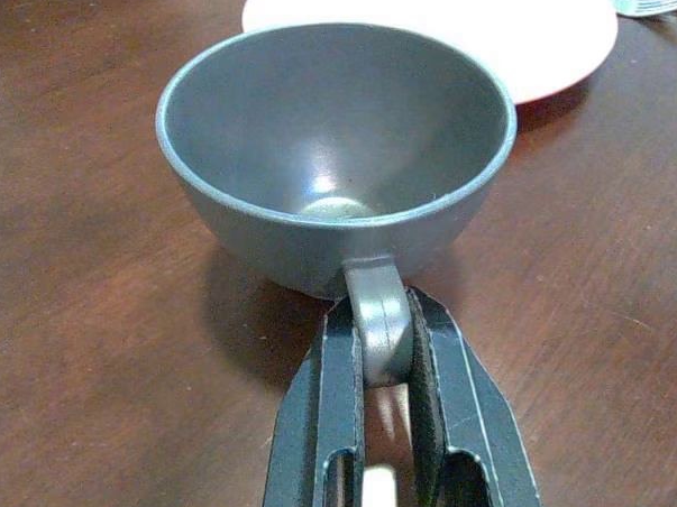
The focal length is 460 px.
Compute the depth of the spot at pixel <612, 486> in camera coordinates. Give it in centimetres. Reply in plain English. It's about 13.1 cm away.
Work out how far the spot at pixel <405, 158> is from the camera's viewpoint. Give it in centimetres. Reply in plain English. It's 16.5 cm away.
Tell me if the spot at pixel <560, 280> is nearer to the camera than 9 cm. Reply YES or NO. NO
